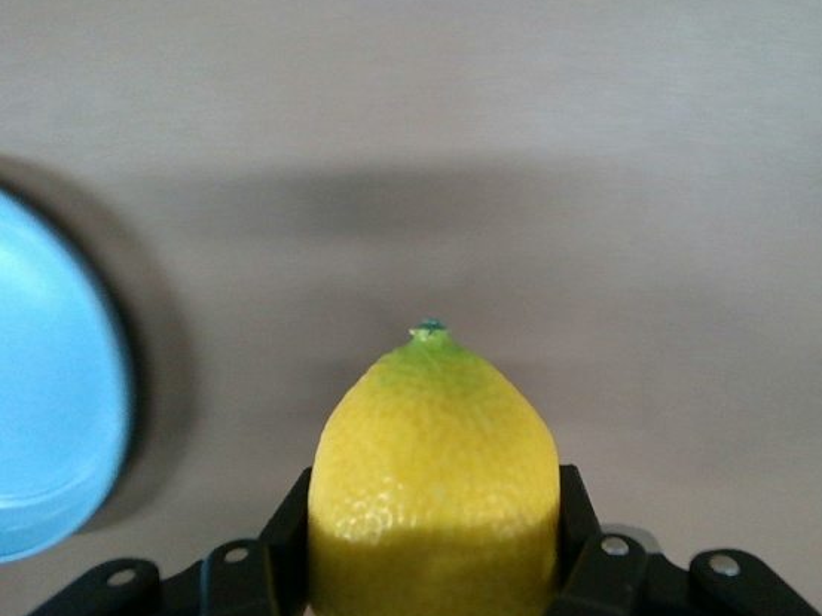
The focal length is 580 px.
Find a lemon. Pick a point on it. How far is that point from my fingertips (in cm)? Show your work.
Where the fingertips would meet: at (441, 487), depth ≈ 16.4 cm
Lemon: at (434, 491), depth ≈ 11.5 cm
Forward = object depth - fingertip depth = 11.5 - 16.4 = -4.9 cm
Right of the fingertips ≈ 0.2 cm
Down from the fingertips ≈ -1.7 cm
Straight-line distance = sqrt(forward^2 + right^2 + down^2) = sqrt((-4.9)^2 + 0.2^2 + (-1.7)^2) = 5.2 cm
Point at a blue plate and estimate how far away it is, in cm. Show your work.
Position in the image: (67, 386)
Edges: (66, 240), (66, 536)
Span in the image = 536 - 240 = 296 px
Actual span ≈ 14.2 cm
Distance = focal length * actual span / span in the image = 580 * 14.2 / 296 = 27.8 cm
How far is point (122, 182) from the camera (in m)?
0.26
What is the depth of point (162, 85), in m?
0.24
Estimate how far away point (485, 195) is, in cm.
24.0
